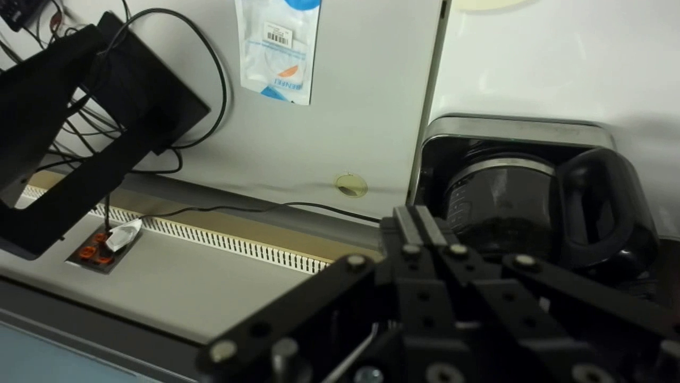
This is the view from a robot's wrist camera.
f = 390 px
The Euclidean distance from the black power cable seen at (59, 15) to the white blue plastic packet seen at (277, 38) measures 46.4 centimeters.
